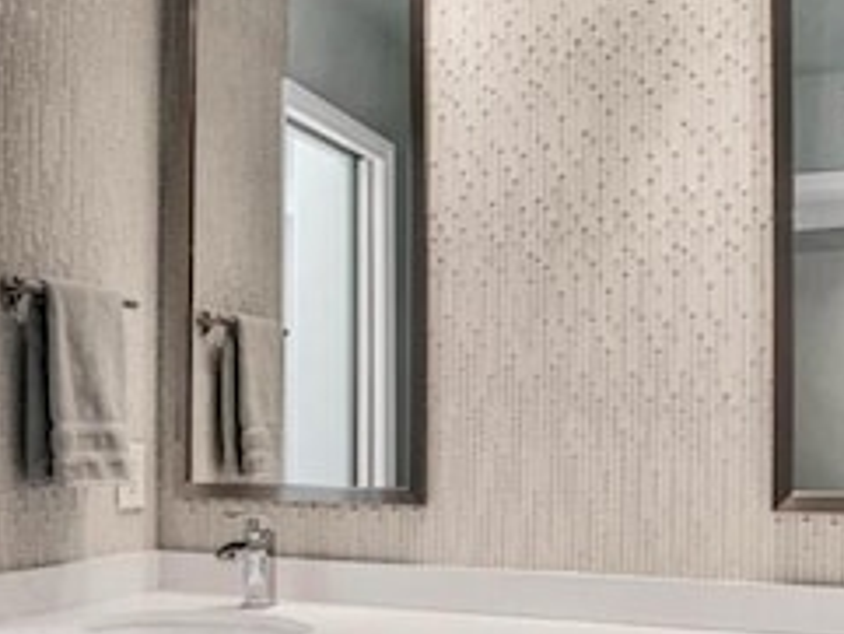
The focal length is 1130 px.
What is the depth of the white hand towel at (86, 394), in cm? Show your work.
Endpoints: (87, 285), (95, 481)
Actual span ≈ 35.7 cm
Span in pixels = √((95 − 87)² + (481 − 285)²) = 196 px
Depth = focal length × actual span / span in pixels = 1130 × 35.7 / 196 = 205.8 cm
